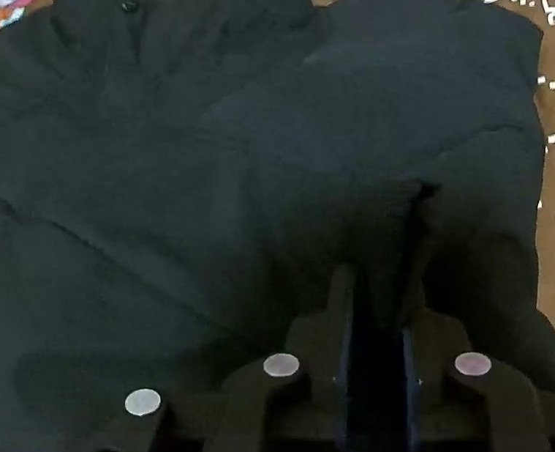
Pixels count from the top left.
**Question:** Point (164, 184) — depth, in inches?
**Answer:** 8 inches or so.

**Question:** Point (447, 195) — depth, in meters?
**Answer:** Point (447, 195) sits about 0.15 meters away.

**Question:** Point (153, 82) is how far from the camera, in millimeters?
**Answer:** Its depth is about 271 millimeters.

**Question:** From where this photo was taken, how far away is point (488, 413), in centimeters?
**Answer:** 6 centimeters.

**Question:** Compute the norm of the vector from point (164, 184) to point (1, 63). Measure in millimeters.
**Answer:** The distance is about 239 millimeters.

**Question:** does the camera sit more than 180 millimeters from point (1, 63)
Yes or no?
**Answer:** yes

